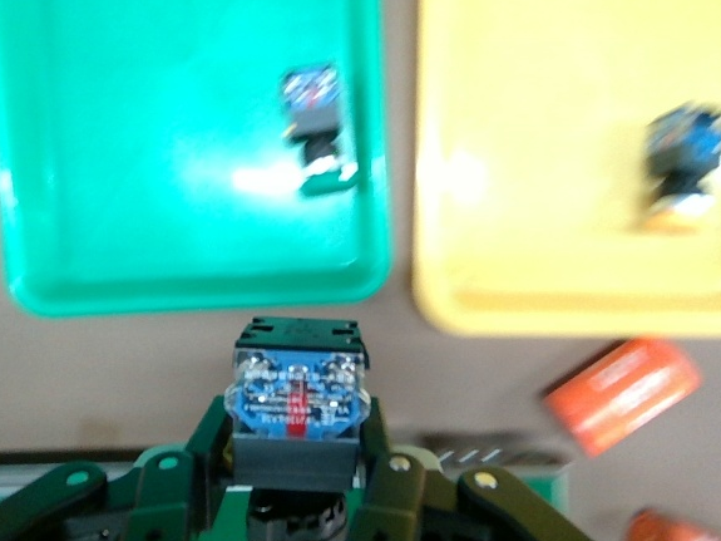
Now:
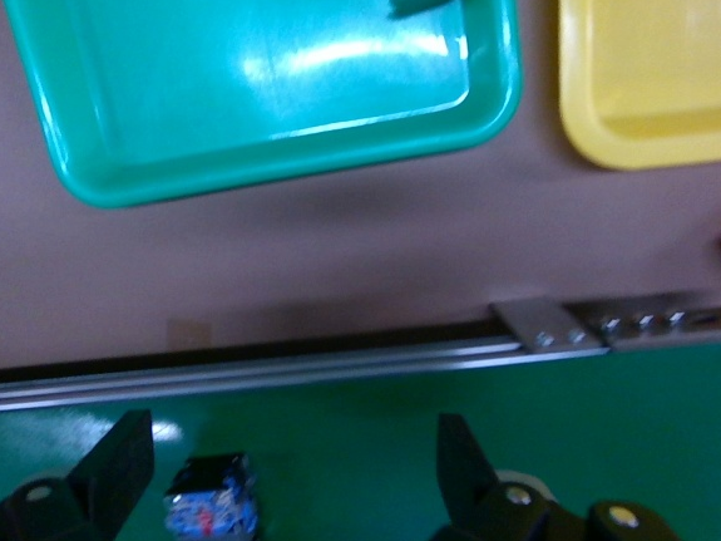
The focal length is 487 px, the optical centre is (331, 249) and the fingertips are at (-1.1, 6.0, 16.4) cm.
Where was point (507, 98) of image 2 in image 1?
[381, 268]
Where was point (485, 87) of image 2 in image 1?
[365, 258]
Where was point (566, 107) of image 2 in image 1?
[423, 281]
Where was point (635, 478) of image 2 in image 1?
out of view
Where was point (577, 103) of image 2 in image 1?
[433, 277]
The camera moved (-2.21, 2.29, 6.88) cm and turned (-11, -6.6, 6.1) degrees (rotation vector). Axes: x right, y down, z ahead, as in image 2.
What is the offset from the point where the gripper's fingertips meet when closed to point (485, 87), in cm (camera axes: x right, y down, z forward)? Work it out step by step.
In image 1: (365, 258)
Lens distortion: small
Corrected for the turn = (365, 258) rotated by (11, 6.6, -6.1) degrees = (419, 156)
Parallax in y = 156 - 87 = 69 px
Pixels from centre = 156 - 249 = -93 px
Depth = (focal length × move down - pixels from centre × move ahead) / parallax = (487 × 2.29 - (-93) × 6.88) / 69 = (1115.23 - (-639.84)) / 69 = 1755.07 / 69 = 25.4 cm
Right of the camera = (x - centre x) × depth / focal length = (485 - 331) × 25.4 / 487 = 8.0 cm
Down from the camera = (y - centre y) × depth / focal length = (87 - 249) × 25.4 / 487 = -8.4 cm
Offset = (right, down, depth) - fingertips = (8.0, -8.4, 25.4) - (-1.1, 6.0, 16.4) = (9.1, -14.4, 9.0) cm
Is that point where the fingertips would close? no
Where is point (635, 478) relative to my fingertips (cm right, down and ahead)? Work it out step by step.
In image 1: out of view, so can't triangulate
Depth by eye ≈ 23.8 cm
Right of the camera ≈ 15.0 cm
Down from the camera ≈ 11.4 cm
Offset = (right, down, depth) - fingertips = (15.0, 11.4, 23.8) - (-1.1, 6.0, 16.4) = (16.1, 5.4, 7.4) cm
Is that point where the fingertips would close? no
